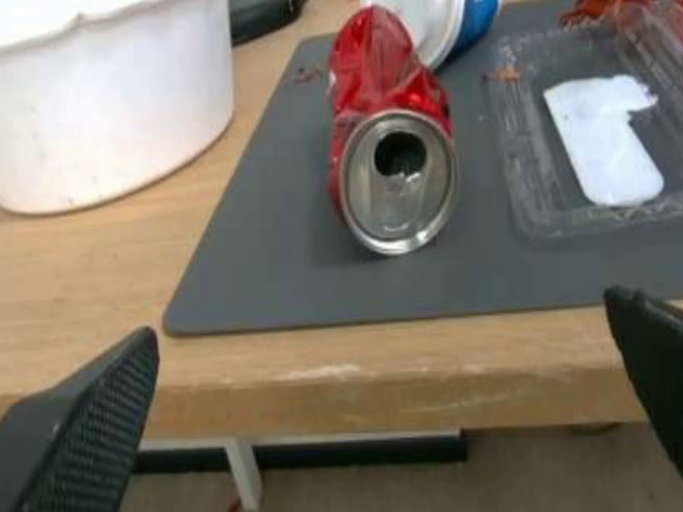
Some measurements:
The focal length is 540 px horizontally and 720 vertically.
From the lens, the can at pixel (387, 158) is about 25.1 centimeters away.
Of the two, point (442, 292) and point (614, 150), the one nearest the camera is point (442, 292).
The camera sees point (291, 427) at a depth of 22.9 centimeters.
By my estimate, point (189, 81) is 36.9 centimeters from the camera.
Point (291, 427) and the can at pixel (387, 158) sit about 10.0 centimeters from each other.
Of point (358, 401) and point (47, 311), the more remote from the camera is point (47, 311).
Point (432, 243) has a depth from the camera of 26.3 centimeters.
